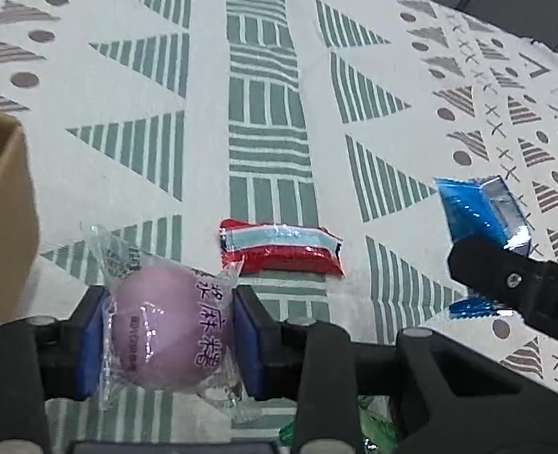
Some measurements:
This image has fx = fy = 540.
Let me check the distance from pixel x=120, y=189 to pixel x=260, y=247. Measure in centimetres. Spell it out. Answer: Eight centimetres
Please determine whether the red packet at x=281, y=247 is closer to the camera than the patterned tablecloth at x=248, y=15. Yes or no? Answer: Yes
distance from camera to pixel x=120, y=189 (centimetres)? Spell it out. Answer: Twenty-eight centimetres
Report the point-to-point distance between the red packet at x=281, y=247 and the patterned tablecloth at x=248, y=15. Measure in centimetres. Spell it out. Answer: Twenty-two centimetres
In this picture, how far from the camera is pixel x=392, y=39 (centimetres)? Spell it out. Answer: Forty-seven centimetres
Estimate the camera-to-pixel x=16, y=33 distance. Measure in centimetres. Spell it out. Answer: Thirty-one centimetres
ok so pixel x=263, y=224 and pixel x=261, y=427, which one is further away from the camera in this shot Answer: Pixel x=263, y=224
